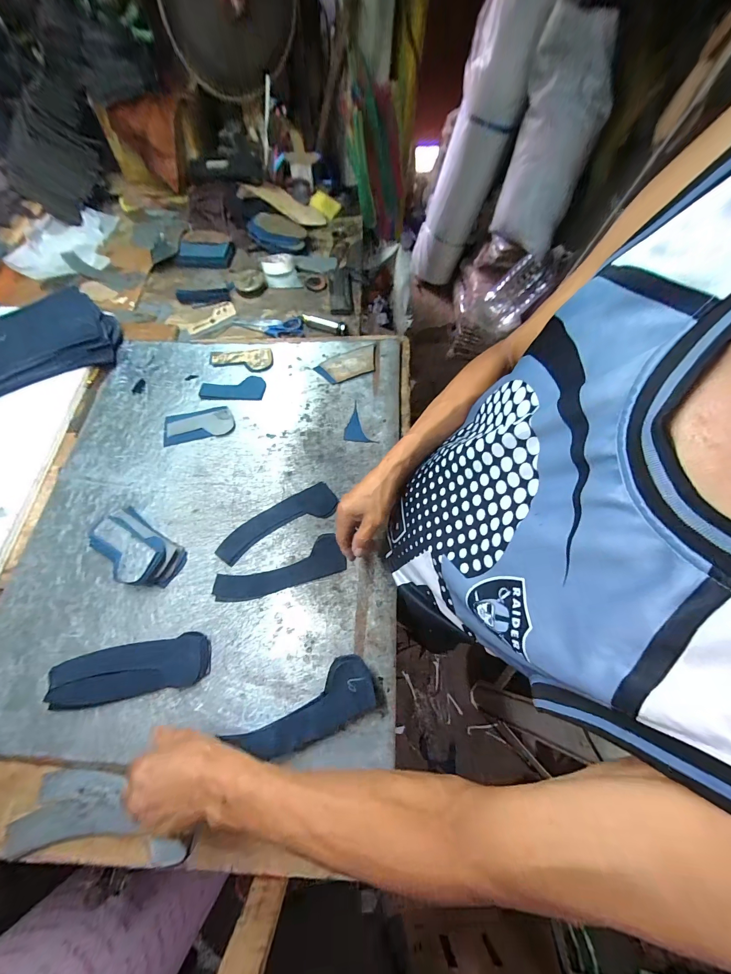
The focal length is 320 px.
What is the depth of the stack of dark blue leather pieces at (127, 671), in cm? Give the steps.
Edges: (47, 688), (211, 655)
Actual span ≈ 24.0 cm
Span in the image = √((211 - 47)² + (688 - 655)²) = 167 px
Distance from the camera = focal length · actual span / span in the image = 320 · 24.0 / 167 = 46.0 cm
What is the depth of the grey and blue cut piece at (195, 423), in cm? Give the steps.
Edges: (163, 432), (234, 419)
Actual span ≈ 14.2 cm
Span in the image = √((234 - 163)² + (432 - 419)²) = 72 px
Distance from the camera = focal length · actual span / span in the image = 320 · 14.2 / 72 = 63.1 cm
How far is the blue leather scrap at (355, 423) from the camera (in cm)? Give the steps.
Edges: (355, 403), (374, 443)
Actual span ≈ 8.5 cm
Span in the image = √((374 - 355)² + (443 - 403)²) = 44 px
Distance from the camera = focal length · actual span / span in the image = 320 · 8.5 / 44 = 61.8 cm
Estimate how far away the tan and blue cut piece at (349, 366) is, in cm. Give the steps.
Edges: (314, 371), (376, 346)
Actual span ≈ 13.7 cm
Span in the image = √((376 - 314)² + (371 - 346)²) = 67 px
Distance from the camera = focal length · actual span / span in the image = 320 · 13.7 / 67 = 65.4 cm
